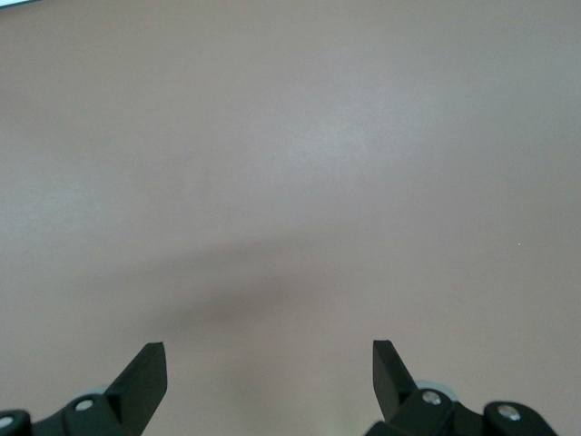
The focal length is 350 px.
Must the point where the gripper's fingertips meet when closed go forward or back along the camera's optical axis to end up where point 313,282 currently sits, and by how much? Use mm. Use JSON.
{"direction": "forward", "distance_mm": 483}

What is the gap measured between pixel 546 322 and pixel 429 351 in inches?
8.75

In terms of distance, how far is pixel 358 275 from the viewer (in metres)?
0.643

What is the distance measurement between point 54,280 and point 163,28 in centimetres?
50.2

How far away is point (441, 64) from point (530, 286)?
432mm

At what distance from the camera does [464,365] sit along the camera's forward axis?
0.653 m

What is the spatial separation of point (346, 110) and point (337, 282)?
0.308 meters

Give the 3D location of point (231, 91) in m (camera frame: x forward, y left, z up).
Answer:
(0.617, 0.107, 0.226)

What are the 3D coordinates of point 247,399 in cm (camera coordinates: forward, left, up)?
(67.0, 8.7, -34.5)

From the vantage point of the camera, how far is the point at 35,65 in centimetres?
61.9

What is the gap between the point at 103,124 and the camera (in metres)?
0.627

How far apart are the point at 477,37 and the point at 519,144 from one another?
0.200 m

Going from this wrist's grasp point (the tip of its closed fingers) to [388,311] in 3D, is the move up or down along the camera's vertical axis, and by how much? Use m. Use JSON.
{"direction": "down", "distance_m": 0.109}

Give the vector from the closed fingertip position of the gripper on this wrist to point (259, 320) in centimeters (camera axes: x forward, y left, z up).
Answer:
(49.2, 5.2, -12.8)

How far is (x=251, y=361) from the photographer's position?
2.176ft

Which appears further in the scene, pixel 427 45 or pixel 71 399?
pixel 71 399

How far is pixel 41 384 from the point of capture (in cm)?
67.4

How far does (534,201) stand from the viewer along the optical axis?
624mm

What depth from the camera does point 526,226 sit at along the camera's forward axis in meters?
0.628

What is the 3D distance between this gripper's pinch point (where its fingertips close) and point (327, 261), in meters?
0.484

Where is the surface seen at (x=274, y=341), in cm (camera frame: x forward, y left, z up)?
(65.9, 3.4, -23.0)

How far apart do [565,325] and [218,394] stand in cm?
66.2

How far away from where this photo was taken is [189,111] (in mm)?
622
